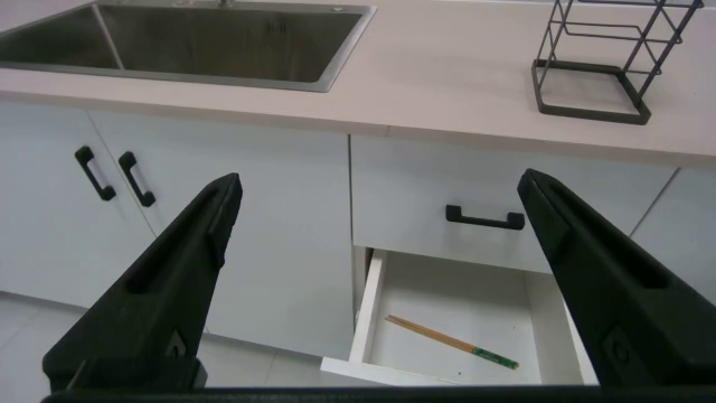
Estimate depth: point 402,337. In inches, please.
I'd estimate 26.4 in.
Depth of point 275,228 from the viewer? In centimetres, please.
60.6 cm, roughly.
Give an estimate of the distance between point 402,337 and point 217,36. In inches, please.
Approximately 31.1 in.
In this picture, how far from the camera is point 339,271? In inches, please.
Maybe 25.4 in.
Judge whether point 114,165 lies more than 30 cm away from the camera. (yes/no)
yes
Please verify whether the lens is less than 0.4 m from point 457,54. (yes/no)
no
